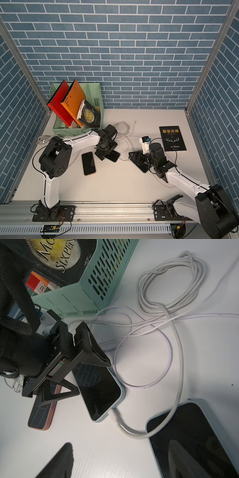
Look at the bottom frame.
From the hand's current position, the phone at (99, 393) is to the left.
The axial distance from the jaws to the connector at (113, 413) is four inches.
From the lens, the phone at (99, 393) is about ten inches away.
